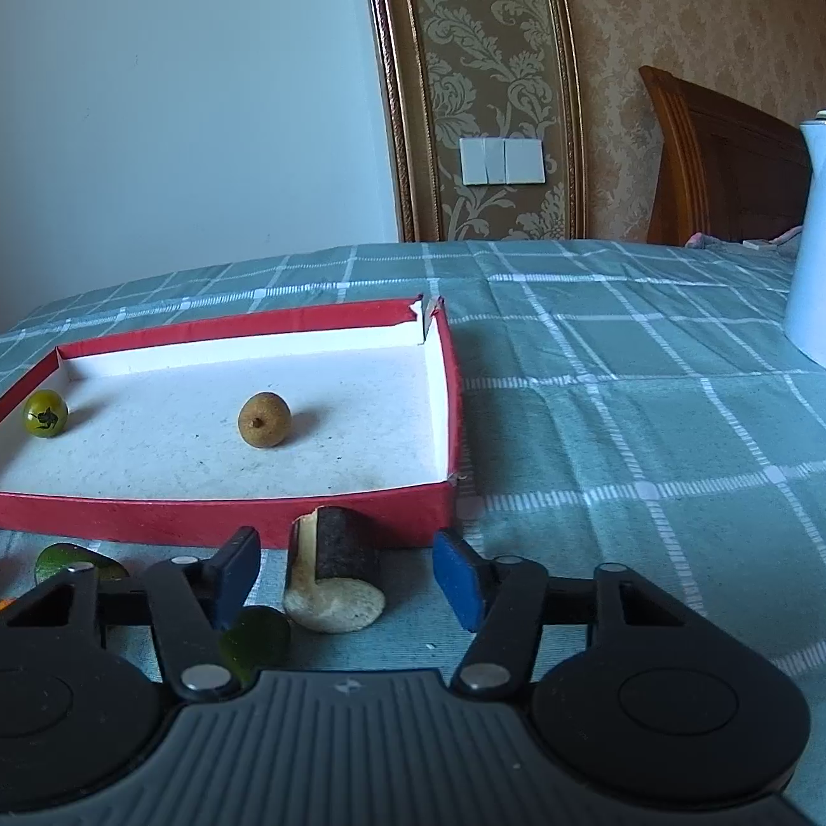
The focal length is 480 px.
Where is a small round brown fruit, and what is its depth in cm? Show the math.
Pixel: (264, 417)
Edge pixels: (264, 392), (264, 447)
Size in the image = 447 − 392 = 55 px
True size ≈ 2.9 cm
Distance from the camera = focal length × true size ÷ size in the image = 480 × 2.9 ÷ 55 = 25.3 cm
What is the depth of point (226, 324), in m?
0.343
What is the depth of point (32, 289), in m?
0.804
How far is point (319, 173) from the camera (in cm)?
79.6
